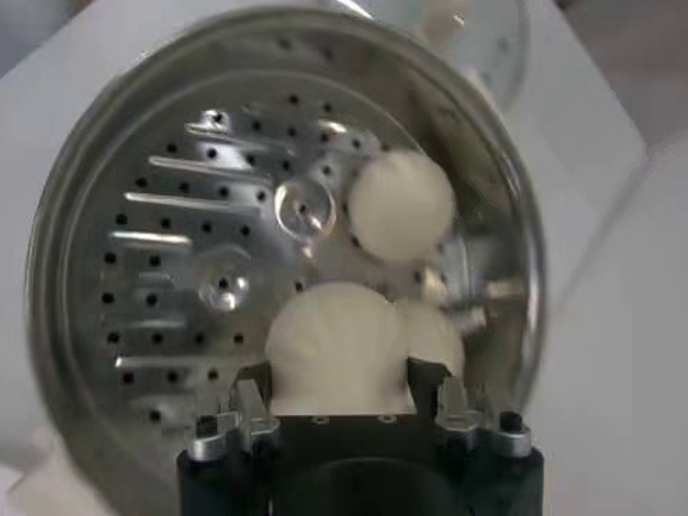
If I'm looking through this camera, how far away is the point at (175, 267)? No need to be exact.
28 centimeters from the camera.
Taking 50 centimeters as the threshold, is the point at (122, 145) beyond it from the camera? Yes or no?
no
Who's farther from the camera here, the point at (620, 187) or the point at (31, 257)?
I think the point at (620, 187).
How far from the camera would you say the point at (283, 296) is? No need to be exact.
Maybe 31 centimeters.
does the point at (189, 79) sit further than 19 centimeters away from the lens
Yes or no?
yes
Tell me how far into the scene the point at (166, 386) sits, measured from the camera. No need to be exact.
The depth is 27 centimeters.
